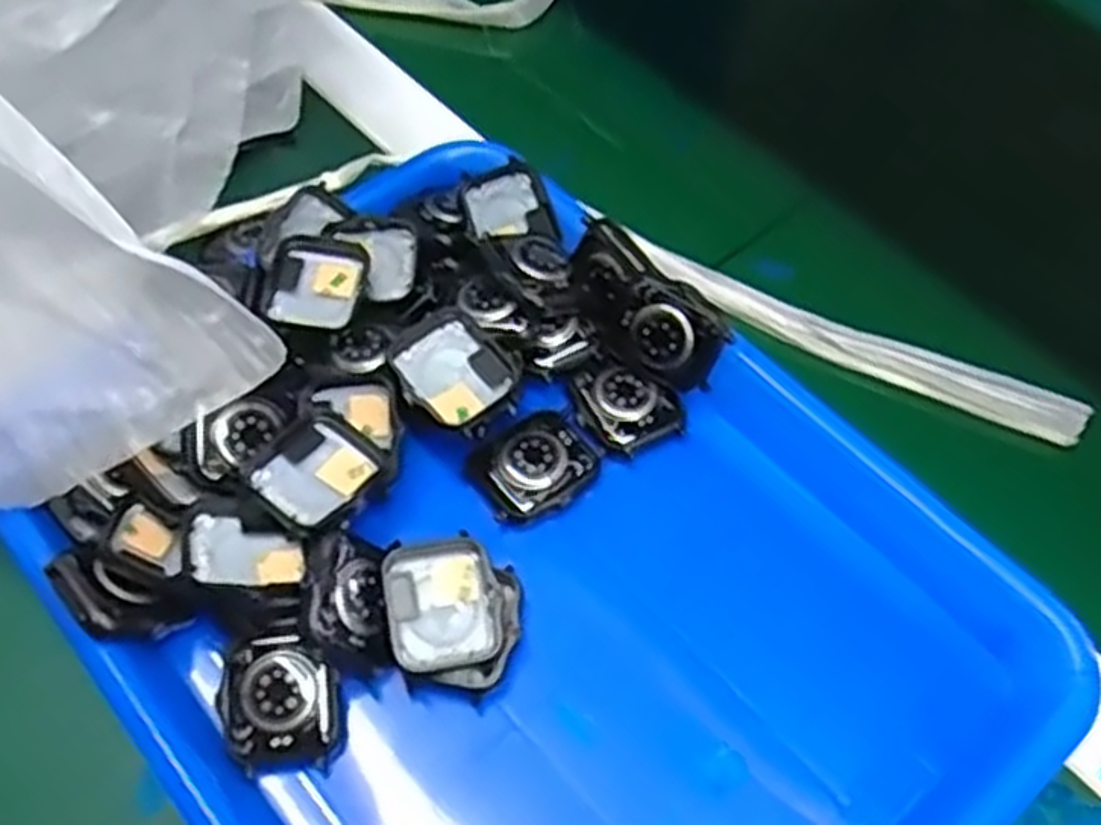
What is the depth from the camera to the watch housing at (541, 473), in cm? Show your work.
Edge pixels: (498, 516), (591, 446)
Actual size across the view ≈ 4.3 cm
Size in the image = √((591 − 498)² + (516 − 446)²) = 116 px
Focal length ≈ 1050 px
Depth = focal length × actual size ÷ size in the image = 1050 × 4.3 ÷ 116 = 38.9 cm
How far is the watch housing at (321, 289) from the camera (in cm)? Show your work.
Edge pixels: (268, 272), (364, 289)
Actual size across the view ≈ 3.8 cm
Size in the image = √((364 − 268)² + (289 − 272)²) = 97 px
Depth = focal length × actual size ÷ size in the image = 1050 × 3.8 ÷ 97 = 41.1 cm
